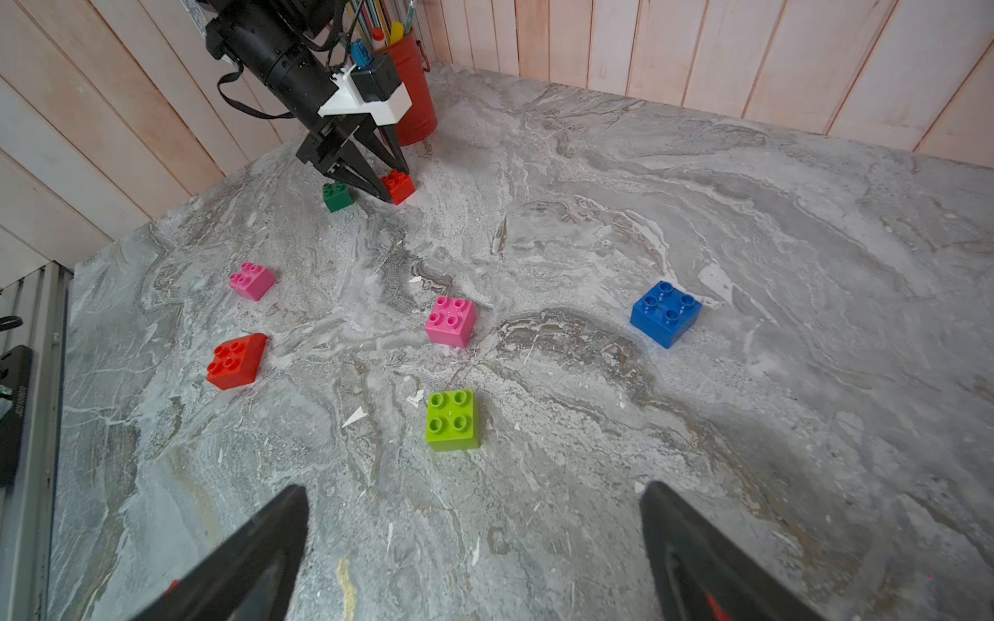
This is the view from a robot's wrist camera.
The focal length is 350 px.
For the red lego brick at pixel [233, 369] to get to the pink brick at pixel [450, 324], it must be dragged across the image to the right.
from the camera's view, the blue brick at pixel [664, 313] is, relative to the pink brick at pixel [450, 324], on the right.
